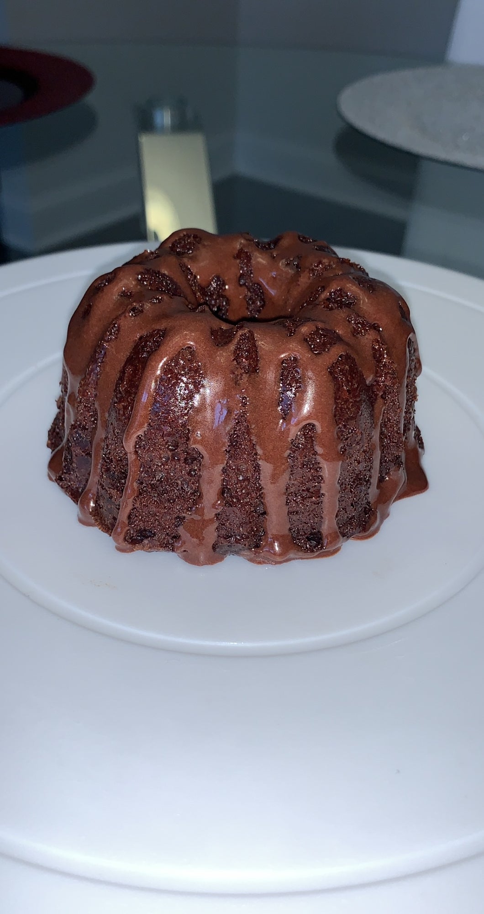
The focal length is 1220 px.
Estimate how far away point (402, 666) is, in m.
0.357
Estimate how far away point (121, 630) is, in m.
0.366
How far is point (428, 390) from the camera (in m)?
0.467
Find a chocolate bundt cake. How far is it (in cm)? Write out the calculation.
Position in the image: (236, 399)
Edge pixels: (55, 416), (414, 388)
Apparent span = sqrt((414 - 55)**2 + (416 - 388)**2) = 360 px
Physical span ~ 11.6 cm
Depth = focal length * physical span / apparent span = 1220 * 11.6 / 360 = 39.3 cm
